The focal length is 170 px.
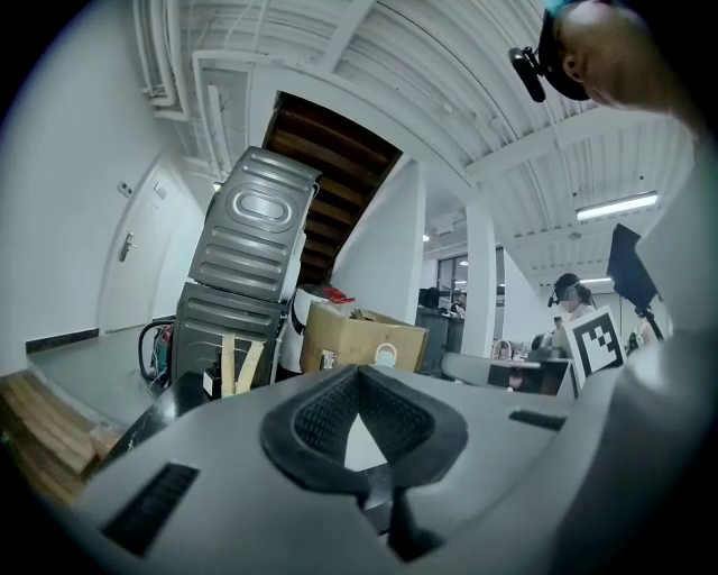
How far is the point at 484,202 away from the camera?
5.144ft

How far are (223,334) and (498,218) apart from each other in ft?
10.21

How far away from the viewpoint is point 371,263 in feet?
5.71

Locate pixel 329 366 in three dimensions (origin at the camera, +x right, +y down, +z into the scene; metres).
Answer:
(-0.109, 0.303, 0.589)

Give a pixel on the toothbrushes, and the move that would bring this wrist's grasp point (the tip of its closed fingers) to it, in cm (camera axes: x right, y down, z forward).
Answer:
(229, 365), offset (-30.2, 13.0, 19.9)

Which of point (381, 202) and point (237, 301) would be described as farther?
point (381, 202)

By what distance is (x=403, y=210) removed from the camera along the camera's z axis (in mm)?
1457

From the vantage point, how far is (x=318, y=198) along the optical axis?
1.80m

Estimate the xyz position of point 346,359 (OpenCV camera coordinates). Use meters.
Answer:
(-0.053, 0.315, 0.678)

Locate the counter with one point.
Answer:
(247, 420)

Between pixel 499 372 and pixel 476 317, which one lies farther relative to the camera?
pixel 476 317

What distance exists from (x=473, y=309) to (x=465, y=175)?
1372 mm

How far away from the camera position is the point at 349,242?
2516 mm

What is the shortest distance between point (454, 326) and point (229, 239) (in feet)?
6.55

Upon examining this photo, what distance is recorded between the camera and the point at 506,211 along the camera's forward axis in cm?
190.7

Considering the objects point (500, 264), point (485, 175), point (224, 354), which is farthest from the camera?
point (500, 264)

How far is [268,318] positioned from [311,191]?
0.75 m

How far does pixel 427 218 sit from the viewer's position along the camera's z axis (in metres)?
3.30

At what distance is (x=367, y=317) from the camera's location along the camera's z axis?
122.8 cm
